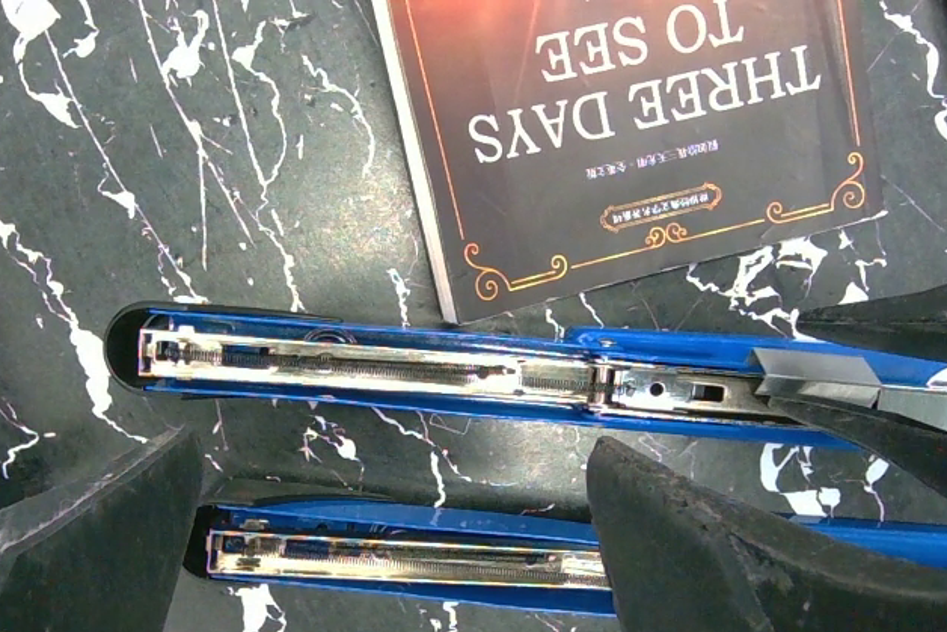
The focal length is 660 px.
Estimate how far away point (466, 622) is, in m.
0.226
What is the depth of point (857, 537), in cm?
21.6
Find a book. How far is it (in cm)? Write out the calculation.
Location: (640, 134)
Edge pixels: (409, 163), (865, 65)
Apparent size = sqrt((865 - 409)^2 + (163 - 65)^2) = 466 px
Real size ≈ 14.4 cm
Depth = focal length * real size / apparent size = 660 * 14.4 / 466 = 20.4 cm
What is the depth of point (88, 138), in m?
0.198
